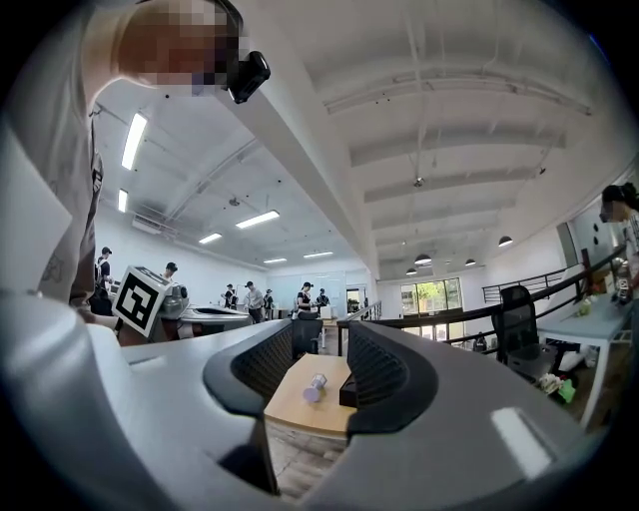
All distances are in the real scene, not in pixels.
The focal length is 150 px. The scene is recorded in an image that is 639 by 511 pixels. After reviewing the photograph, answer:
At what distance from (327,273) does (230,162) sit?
5343mm

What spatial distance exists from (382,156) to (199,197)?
15.057 ft

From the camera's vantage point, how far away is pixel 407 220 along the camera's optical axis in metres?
4.706

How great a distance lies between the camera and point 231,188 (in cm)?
328.5

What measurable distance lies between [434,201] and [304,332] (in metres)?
4.933

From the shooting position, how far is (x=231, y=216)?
448.8 centimetres

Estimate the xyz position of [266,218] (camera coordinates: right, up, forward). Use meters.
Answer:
(-1.125, 0.701, 3.082)

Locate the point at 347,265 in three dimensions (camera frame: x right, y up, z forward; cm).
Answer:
(126.3, -65.7, 643.2)

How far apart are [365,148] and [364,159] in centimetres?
21.0

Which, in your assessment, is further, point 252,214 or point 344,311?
point 344,311

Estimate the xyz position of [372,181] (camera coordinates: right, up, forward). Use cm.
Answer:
(131.1, 169.2, 335.0)

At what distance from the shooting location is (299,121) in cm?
89.5

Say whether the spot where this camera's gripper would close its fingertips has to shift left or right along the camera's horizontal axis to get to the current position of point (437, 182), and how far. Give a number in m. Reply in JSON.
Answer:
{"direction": "right", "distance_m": 3.077}

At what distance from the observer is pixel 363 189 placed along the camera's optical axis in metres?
3.650

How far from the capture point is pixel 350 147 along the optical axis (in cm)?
243.5

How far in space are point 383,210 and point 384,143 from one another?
2.410m

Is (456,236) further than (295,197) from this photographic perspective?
Yes

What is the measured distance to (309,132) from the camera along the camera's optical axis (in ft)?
3.421

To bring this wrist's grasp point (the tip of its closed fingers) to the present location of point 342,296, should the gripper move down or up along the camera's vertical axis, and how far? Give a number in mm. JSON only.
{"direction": "down", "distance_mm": 1869}

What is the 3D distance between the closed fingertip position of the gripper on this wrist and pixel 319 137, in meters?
1.625

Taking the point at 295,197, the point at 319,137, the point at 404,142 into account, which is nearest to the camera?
the point at 319,137

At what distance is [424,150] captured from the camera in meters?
2.083

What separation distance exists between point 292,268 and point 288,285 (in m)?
0.814

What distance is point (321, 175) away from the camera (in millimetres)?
1172

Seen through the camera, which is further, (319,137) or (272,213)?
(272,213)

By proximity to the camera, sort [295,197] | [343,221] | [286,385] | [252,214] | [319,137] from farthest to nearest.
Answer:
[252,214]
[295,197]
[343,221]
[319,137]
[286,385]

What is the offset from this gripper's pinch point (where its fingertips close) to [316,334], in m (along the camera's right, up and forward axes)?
(-0.035, -1.218, 1.996)
